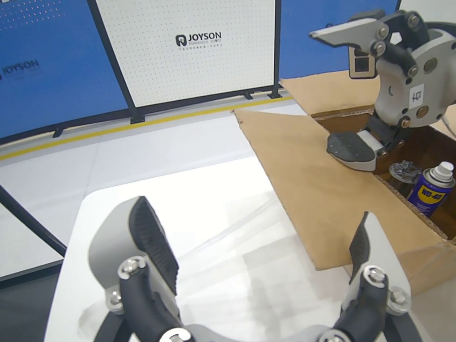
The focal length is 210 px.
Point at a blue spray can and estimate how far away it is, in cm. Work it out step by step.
Location: (432, 191)
Edge pixels: (420, 175), (446, 196)
Apparent size = sqrt((446 - 420)^2 + (196 - 175)^2) = 33 px
Physical size: about 4.5 cm
Depth = focal length * physical size / apparent size = 210 * 4.5 / 33 = 28.6 cm
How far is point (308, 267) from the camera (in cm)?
32.3
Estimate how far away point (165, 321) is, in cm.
6.5
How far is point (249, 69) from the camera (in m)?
2.199
